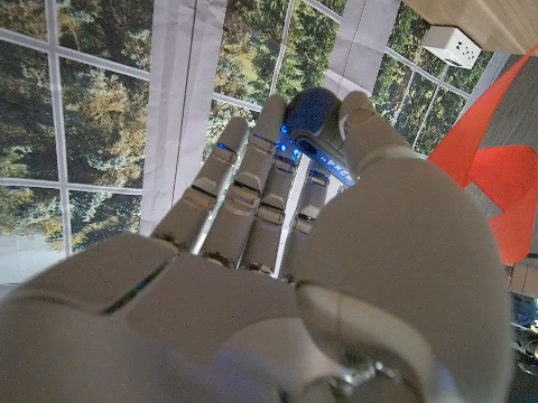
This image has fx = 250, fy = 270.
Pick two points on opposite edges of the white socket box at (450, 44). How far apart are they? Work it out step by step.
Physical span ≈ 14.4 cm
Opposite edges: (429, 30), (474, 61)
Apparent span = √((474 - 429)² + (61 - 30)²) = 55 px
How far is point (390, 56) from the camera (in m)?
0.61
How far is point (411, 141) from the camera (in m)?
0.79
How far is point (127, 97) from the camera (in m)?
0.41
